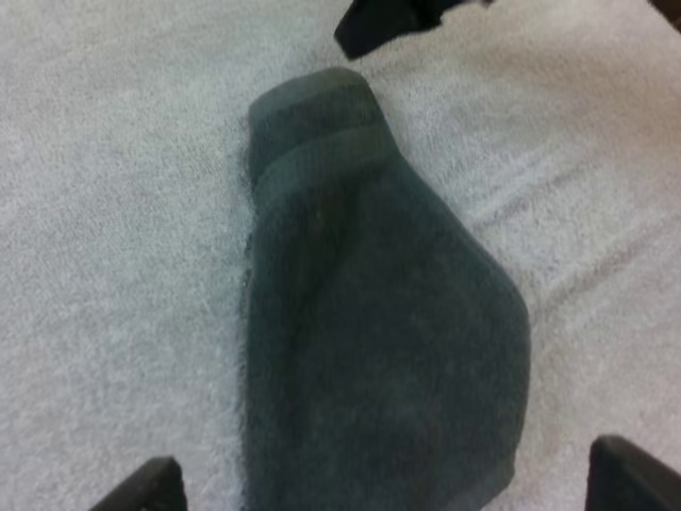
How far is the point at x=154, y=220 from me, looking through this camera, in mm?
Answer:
It's 365 millimetres away.
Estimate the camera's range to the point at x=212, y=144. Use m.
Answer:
About 0.387 metres from the camera.
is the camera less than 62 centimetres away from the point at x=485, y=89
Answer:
yes
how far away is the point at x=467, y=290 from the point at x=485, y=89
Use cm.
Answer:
Just about 14.8 centimetres.
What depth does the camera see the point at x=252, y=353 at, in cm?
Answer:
36.6 centimetres or so.
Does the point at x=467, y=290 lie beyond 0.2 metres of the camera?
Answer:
yes
